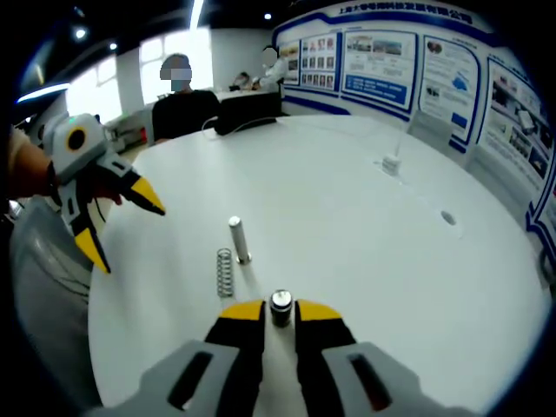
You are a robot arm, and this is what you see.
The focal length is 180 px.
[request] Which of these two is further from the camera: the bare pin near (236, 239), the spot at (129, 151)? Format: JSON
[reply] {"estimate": "spot at (129, 151)"}
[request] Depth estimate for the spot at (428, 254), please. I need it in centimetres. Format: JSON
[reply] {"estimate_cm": 18.7}
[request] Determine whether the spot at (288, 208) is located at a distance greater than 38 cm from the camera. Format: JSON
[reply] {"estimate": false}
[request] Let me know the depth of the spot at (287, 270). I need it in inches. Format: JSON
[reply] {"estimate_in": 7.2}
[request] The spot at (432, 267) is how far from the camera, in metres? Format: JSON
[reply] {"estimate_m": 0.172}
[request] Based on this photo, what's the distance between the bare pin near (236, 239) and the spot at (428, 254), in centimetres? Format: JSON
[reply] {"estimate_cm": 24.8}
